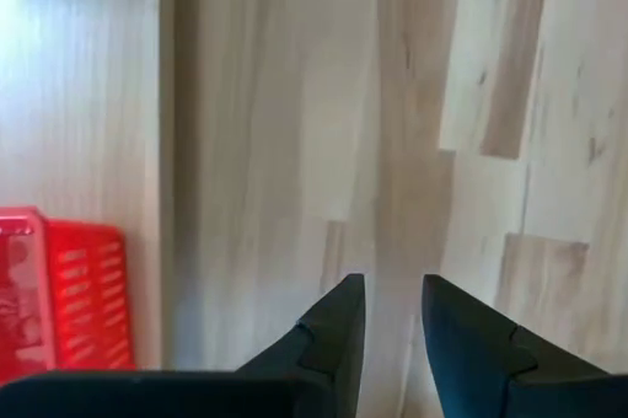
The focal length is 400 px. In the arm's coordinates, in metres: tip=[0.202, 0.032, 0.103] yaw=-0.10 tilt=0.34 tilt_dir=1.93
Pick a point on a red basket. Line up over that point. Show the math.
Red basket: at (42, 295)
Going straight down, the gripper lands at: (415, 248)
Error right in the picture ≈ -0.140 m
Error up in the picture ≈ -0.010 m
Picture right, in the arm's axes = (cos(yaw), sin(yaw)) = (cos(-0.10), sin(-0.10)) = (0.995, -0.100)
Picture up, in the arm's axes = (-sin(yaw), cos(yaw)) = (0.100, 0.995)
Move = error right · picture right + error up · picture up = -0.140 · (0.995, -0.100) + (-0.010) · (0.100, 0.995) = (-0.140, 0.004) m
Goal = tip + move = (0.202, 0.032) + (-0.140, 0.004) = (0.062, 0.036) m
Length of the move = √((-0.140)² + 0.004²) = 0.140 m
Lined up before moving (within 0.02 m)? 0.140 ≥ 0.02, so no
